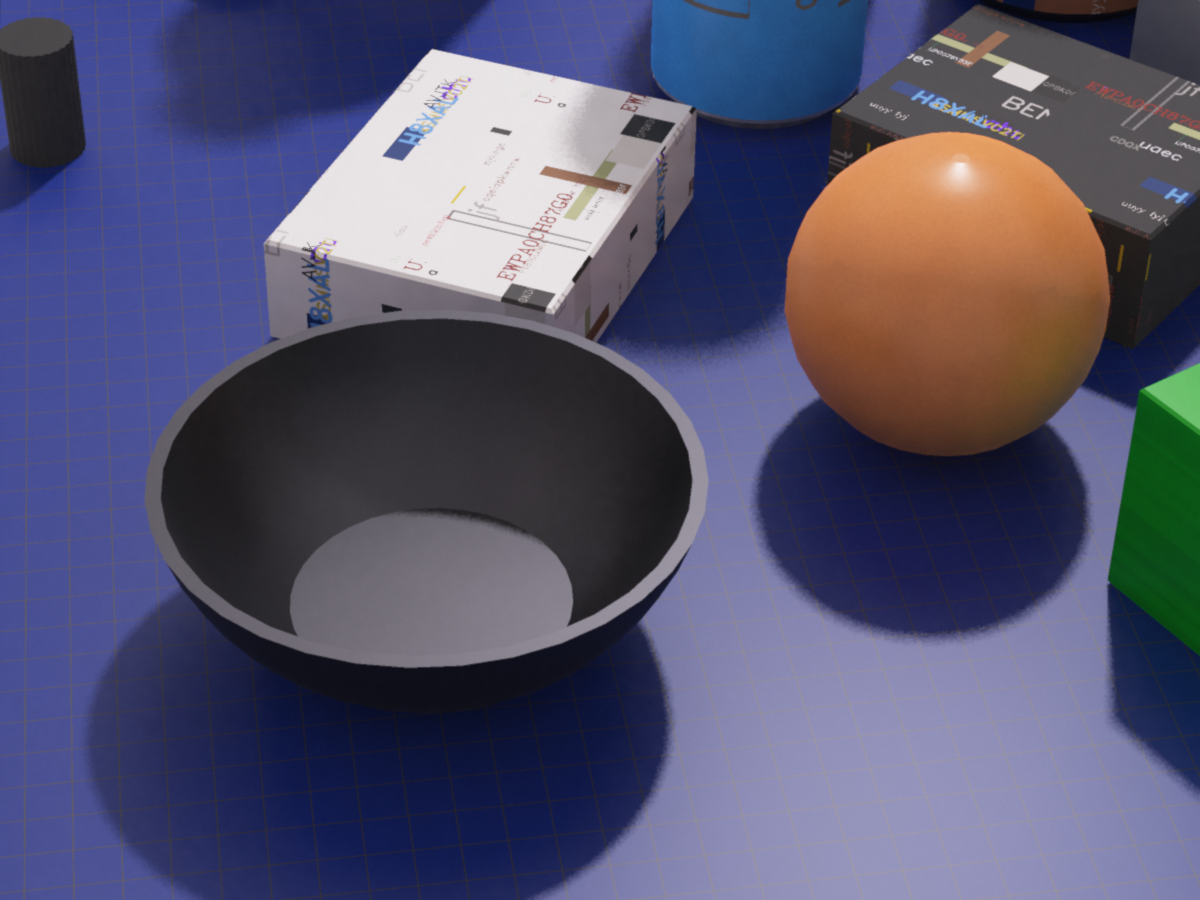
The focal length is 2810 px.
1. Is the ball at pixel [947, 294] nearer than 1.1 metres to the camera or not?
yes
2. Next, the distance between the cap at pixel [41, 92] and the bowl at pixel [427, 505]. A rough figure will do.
about 0.16 metres
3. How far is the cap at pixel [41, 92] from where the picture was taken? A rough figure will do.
about 0.66 metres
